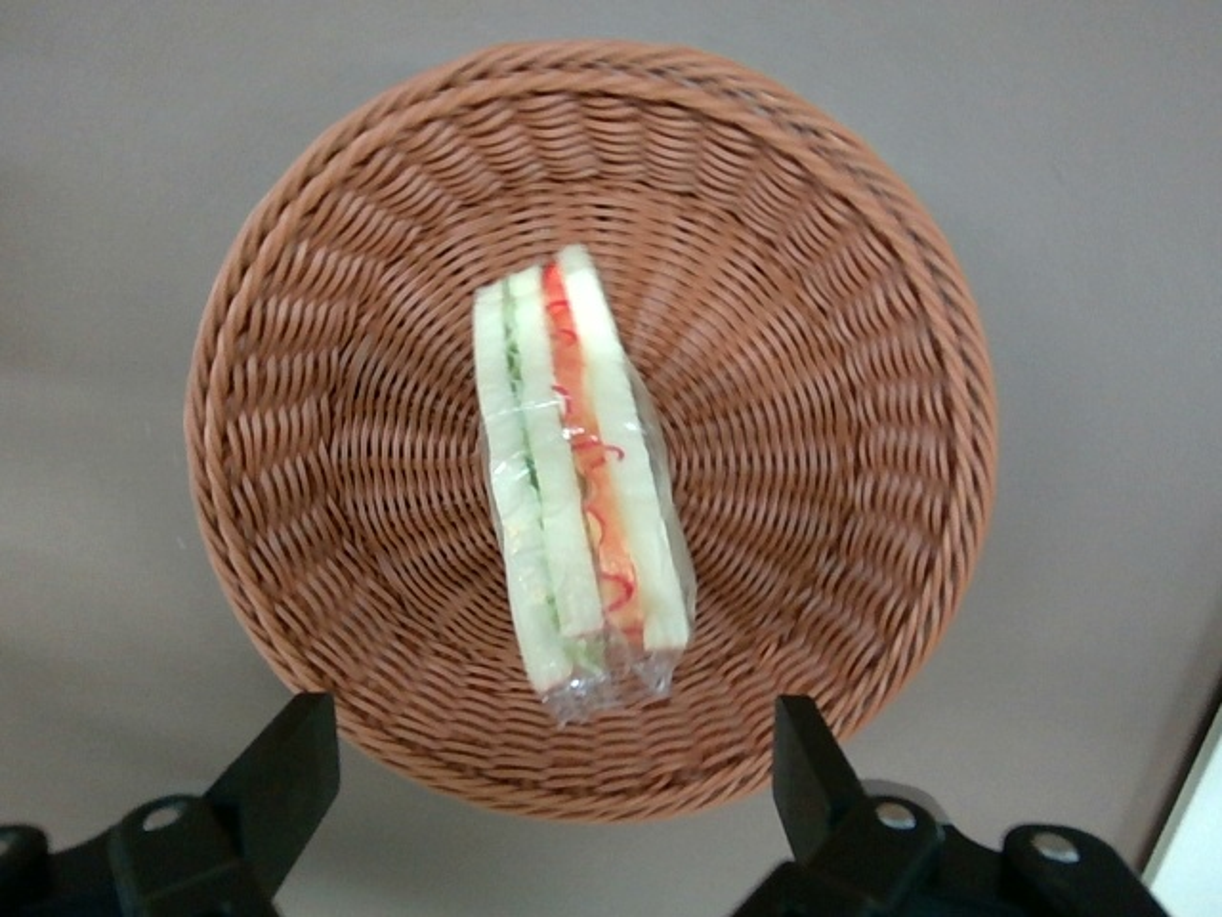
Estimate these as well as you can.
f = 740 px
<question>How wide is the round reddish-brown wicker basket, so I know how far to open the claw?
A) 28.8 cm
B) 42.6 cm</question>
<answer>A) 28.8 cm</answer>
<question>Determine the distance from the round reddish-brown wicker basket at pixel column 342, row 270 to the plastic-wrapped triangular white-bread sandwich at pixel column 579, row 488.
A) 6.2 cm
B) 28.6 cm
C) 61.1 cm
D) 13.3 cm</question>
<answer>D) 13.3 cm</answer>
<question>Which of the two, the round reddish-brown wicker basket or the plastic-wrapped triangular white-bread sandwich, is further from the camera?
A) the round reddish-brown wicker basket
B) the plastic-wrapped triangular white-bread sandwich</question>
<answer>A) the round reddish-brown wicker basket</answer>
